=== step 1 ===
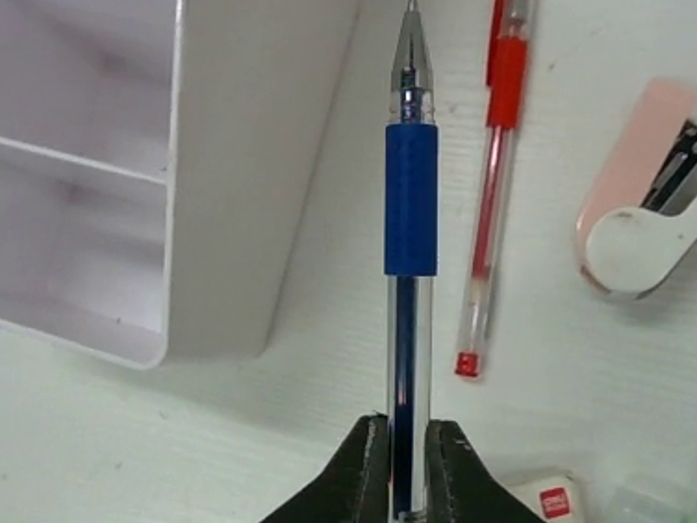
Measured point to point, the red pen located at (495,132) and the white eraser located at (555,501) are 0.121m apart.
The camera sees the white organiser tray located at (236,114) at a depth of 0.195m.
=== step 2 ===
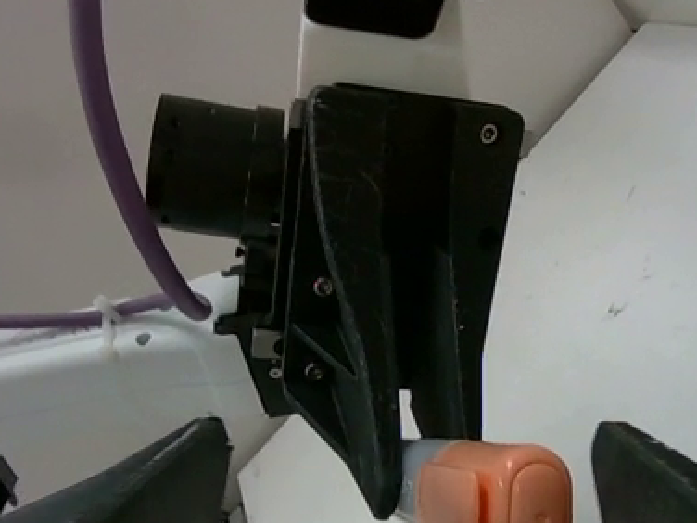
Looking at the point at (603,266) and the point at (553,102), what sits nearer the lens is the point at (603,266).
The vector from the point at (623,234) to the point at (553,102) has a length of 0.268m.
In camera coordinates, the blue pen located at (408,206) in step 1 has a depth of 0.143m.
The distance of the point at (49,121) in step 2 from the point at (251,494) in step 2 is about 0.432m.
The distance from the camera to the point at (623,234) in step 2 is 0.623m.
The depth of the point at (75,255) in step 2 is 0.731m.
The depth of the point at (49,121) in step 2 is 0.684m.
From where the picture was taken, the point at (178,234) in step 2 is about 0.767m away.
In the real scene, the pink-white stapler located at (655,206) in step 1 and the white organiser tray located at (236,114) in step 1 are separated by 0.124m, point to point.
